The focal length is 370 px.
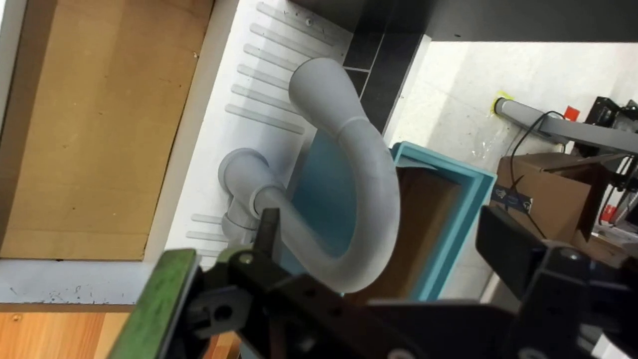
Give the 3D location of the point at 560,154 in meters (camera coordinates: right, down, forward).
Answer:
(0.991, -0.109, 1.504)

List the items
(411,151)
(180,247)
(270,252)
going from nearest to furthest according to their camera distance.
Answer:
(270,252), (411,151), (180,247)

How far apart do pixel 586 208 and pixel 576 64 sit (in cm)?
61.2

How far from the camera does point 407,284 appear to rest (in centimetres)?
28.4

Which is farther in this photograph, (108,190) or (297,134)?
(108,190)

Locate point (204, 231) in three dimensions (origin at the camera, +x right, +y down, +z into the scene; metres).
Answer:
(-0.112, 0.049, 0.354)

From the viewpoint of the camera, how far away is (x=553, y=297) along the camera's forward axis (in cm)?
8.8

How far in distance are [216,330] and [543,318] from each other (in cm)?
8.9

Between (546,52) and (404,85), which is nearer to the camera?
(404,85)

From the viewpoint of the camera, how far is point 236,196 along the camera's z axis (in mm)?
318

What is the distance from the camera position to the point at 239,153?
33.8 cm

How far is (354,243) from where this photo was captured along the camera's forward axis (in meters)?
0.185

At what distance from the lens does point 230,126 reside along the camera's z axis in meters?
0.331

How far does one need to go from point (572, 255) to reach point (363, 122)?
0.378 ft

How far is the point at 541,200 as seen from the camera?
1.328m

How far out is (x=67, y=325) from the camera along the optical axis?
0.329 m

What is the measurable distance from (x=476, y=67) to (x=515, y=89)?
234 mm

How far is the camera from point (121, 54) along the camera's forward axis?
36.3 cm

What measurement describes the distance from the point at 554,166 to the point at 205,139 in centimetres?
140.8

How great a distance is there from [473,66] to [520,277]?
125.8cm

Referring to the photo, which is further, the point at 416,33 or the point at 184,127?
the point at 184,127

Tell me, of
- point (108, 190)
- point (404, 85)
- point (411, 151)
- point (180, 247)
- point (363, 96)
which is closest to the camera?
point (411, 151)

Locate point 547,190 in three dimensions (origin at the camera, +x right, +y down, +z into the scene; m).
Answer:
(0.817, 0.036, 1.310)
